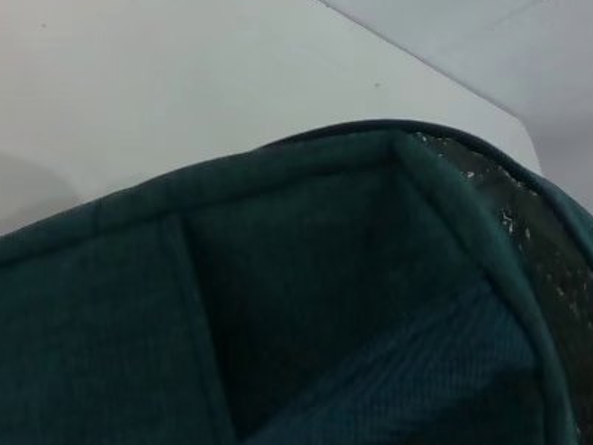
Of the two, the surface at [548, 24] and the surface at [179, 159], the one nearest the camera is the surface at [179, 159].
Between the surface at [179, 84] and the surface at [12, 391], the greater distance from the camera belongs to the surface at [179, 84].
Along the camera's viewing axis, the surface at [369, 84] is 628mm out.
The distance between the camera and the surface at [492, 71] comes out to 758mm.
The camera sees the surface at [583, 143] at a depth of 985mm.
